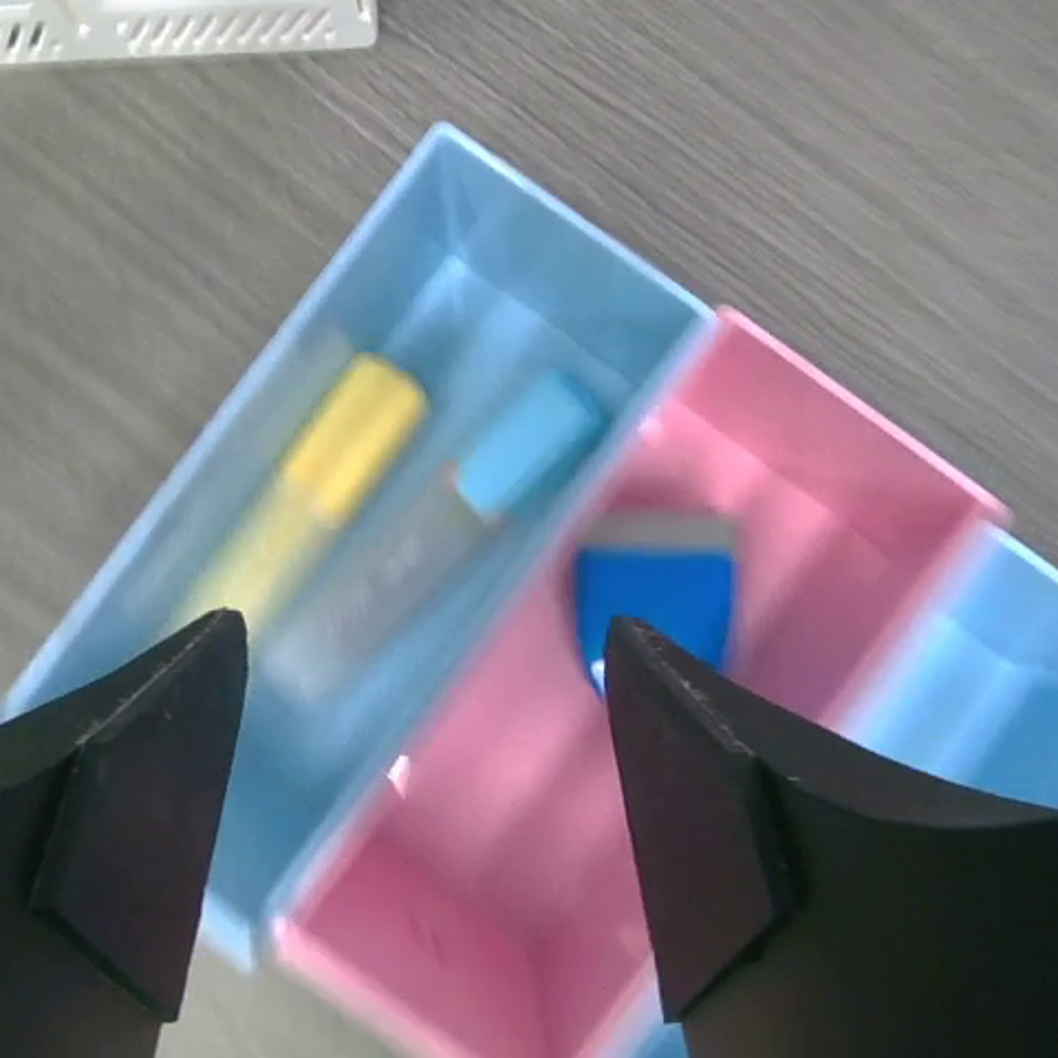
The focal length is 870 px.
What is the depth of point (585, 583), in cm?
23.1
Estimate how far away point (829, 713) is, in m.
0.184
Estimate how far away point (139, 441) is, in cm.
25.7
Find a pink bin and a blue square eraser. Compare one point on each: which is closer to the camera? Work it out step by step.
Pink bin: pixel (832, 439), depth ≈ 20.7 cm
Blue square eraser: pixel (655, 600), depth ≈ 23.0 cm
Comparison: 20.7 < 23.0
Closer: pink bin
